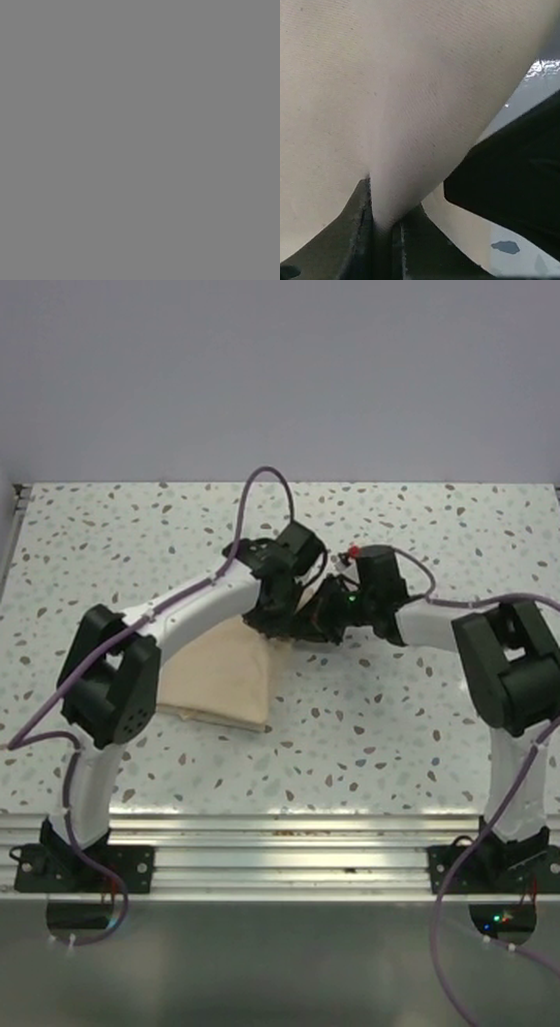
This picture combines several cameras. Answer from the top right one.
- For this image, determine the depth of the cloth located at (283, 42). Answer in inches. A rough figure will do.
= 7
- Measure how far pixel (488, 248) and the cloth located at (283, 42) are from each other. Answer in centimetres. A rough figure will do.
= 16
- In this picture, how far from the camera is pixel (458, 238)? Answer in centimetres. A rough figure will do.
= 22
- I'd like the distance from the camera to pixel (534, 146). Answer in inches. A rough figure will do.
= 4
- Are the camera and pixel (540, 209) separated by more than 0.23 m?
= nope
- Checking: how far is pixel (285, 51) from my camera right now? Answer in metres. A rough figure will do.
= 0.18
